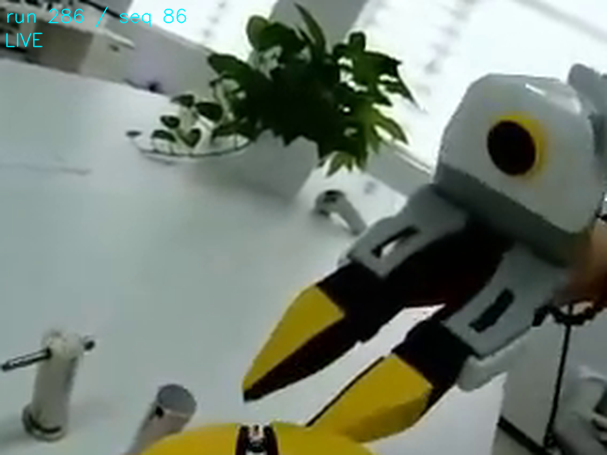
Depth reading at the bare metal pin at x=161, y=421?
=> Along the camera's viewing axis, the bare metal pin at x=161, y=421 is 190 mm out.
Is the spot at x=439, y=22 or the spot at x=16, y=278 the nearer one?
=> Comparing the spot at x=439, y=22 and the spot at x=16, y=278, the smaller distance from the camera belongs to the spot at x=16, y=278.
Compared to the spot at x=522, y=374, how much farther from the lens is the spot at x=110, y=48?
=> The spot at x=110, y=48 is farther from the camera than the spot at x=522, y=374 by 824 mm.
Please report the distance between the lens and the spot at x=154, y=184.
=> From the viewpoint of this photo, the spot at x=154, y=184 is 619 mm away.
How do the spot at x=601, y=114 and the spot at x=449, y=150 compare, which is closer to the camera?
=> Measured from the camera, the closer of the spot at x=601, y=114 and the spot at x=449, y=150 is the spot at x=601, y=114.
